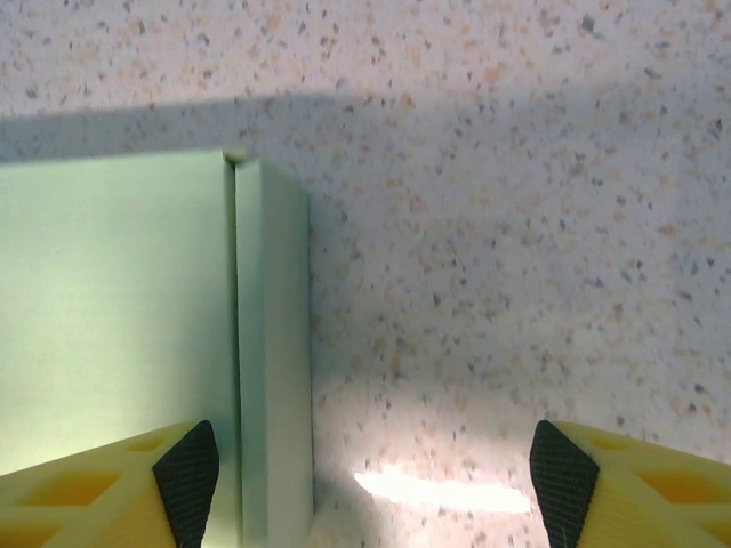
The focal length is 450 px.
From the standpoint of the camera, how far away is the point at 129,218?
9.9 centimetres

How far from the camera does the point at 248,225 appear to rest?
0.097 metres

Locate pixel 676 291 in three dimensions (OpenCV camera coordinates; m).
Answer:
(0.081, 0.003, 0.116)

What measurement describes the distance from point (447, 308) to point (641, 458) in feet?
0.204

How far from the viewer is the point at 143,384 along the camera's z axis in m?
0.100

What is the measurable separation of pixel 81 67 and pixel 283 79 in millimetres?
70

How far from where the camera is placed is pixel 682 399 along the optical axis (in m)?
0.116

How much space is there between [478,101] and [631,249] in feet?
0.187

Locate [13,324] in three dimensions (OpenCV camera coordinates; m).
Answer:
(-0.086, 0.011, 0.107)

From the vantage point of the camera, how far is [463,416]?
126 mm

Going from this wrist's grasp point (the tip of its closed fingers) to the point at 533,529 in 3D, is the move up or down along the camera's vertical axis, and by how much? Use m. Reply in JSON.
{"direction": "down", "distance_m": 0.035}

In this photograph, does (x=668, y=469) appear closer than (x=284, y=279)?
Yes

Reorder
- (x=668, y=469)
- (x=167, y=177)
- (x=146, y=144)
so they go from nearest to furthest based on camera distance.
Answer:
1. (x=668, y=469)
2. (x=167, y=177)
3. (x=146, y=144)

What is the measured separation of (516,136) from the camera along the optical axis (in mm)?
121

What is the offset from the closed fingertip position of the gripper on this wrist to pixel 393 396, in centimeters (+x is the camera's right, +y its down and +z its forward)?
(0.6, 0.0, 3.6)

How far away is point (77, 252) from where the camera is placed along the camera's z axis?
0.103 meters

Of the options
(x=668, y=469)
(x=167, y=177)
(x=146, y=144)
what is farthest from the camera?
(x=146, y=144)

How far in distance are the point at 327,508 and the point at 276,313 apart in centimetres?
6.7

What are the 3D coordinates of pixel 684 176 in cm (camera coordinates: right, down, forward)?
(8.2, -2.6, 11.4)

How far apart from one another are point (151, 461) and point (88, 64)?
13.4 centimetres

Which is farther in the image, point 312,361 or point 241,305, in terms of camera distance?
point 312,361

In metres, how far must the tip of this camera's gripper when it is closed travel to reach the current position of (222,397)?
0.034

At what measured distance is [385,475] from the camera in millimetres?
130

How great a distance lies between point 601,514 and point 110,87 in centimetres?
17.0

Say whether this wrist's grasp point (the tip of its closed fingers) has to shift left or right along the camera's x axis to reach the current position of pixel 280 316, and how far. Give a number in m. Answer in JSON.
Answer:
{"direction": "left", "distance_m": 0.022}

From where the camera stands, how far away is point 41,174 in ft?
0.344

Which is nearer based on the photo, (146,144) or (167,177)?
(167,177)
